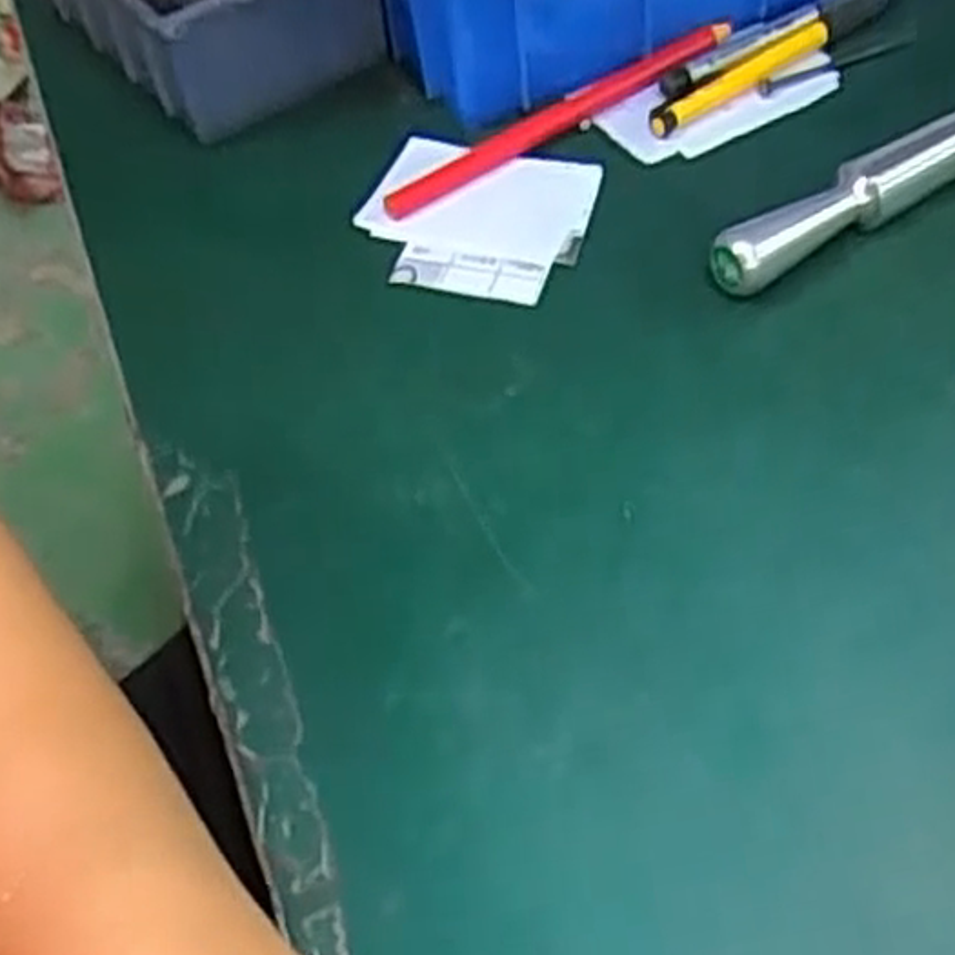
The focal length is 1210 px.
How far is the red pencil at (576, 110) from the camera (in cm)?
46.5
